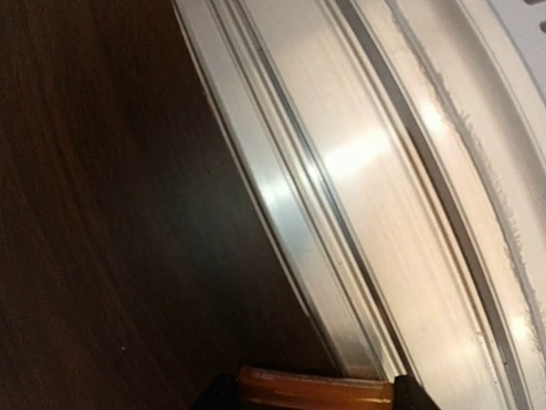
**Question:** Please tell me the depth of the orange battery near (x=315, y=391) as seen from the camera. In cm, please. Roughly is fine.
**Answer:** 9 cm

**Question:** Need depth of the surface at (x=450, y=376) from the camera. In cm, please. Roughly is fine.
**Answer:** 9 cm

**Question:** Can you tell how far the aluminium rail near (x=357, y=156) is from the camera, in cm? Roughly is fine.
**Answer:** 10 cm

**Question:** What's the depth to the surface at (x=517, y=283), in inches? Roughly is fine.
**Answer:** 3 in

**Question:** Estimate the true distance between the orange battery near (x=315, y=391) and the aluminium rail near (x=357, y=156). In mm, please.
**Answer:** 65 mm

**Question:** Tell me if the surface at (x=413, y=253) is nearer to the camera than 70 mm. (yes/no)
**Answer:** no

